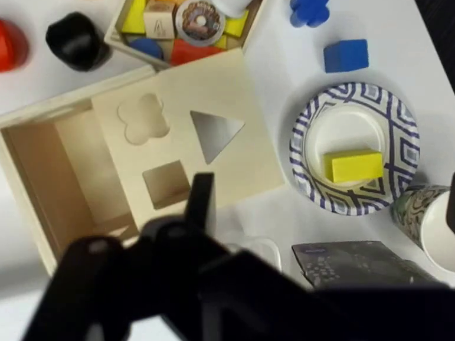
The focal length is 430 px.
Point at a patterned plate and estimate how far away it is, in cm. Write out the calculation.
Position in the image: (354, 116)
Opposite edges: (354, 82), (354, 215)
Span in the image = 215 − 82 = 133 px
Actual span ≈ 14.9 cm
Depth = focal length × actual span ÷ span in the image = 430 × 14.9 ÷ 133 = 48.2 cm
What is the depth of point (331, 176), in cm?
49.3
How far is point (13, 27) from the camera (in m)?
0.45
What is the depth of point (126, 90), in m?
0.35
